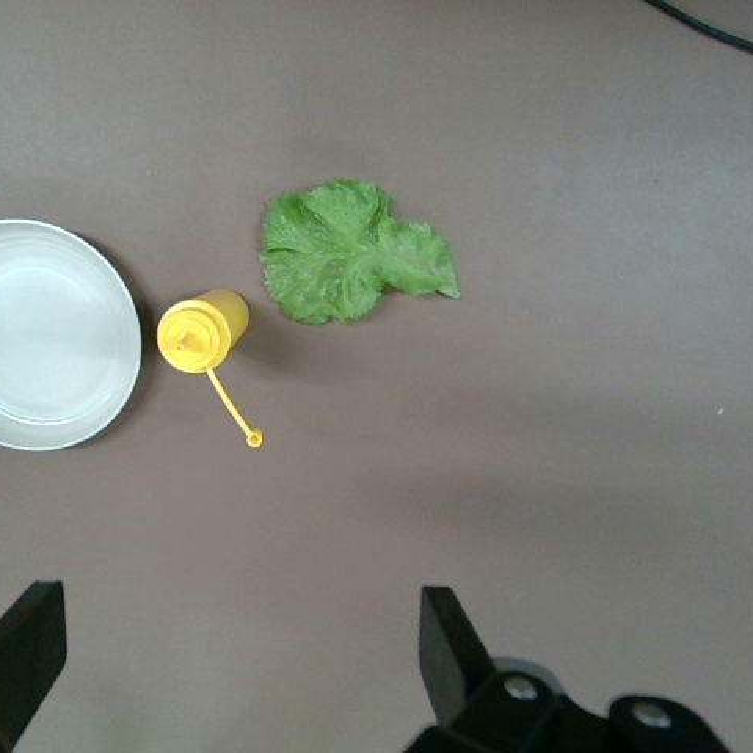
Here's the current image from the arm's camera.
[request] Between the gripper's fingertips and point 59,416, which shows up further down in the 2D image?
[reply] the gripper's fingertips
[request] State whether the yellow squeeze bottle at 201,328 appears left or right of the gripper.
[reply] left
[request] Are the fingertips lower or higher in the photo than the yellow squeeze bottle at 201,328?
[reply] lower
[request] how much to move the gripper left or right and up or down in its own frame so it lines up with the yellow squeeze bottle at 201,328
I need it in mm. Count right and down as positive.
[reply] -41, -66
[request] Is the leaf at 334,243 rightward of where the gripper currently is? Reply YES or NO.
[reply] YES
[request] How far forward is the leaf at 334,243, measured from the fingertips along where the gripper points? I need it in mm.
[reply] 349
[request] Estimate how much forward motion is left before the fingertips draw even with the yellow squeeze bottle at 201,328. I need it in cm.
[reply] 22.3
